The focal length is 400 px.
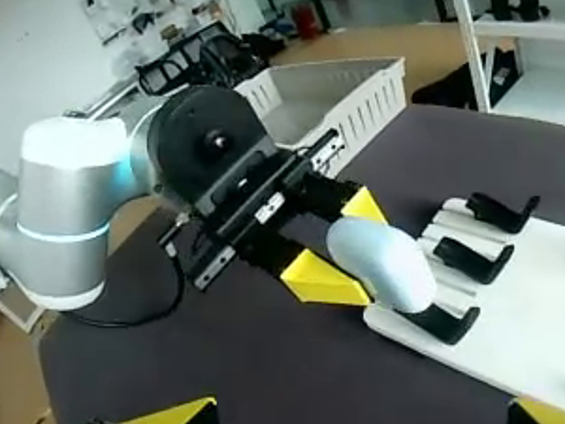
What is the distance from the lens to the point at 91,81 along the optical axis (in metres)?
3.873

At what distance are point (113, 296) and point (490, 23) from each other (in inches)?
58.13

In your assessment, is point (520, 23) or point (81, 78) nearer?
point (520, 23)

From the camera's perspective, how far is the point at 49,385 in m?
0.483

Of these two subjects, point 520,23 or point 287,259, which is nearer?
point 287,259

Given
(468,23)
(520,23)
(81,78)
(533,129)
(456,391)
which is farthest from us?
(81,78)

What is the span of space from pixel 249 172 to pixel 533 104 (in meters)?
1.643

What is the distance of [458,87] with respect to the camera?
172.8 cm

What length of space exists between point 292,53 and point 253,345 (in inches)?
166.23

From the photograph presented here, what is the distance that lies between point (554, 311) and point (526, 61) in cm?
195.7

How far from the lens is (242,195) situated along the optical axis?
0.255m

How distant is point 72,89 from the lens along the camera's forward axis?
3775mm

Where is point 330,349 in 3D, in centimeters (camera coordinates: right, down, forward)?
(3.8, 11.5, 31.9)

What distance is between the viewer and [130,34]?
3.973 metres

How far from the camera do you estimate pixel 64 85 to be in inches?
146.37

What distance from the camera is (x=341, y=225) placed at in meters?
0.179

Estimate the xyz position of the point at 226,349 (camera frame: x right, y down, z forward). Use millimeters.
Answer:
(-58, 132, 375)

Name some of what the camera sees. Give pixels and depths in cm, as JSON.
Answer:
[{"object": "case", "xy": [383, 262], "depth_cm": 16.0}, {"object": "board", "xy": [548, 309], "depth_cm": 23.9}]
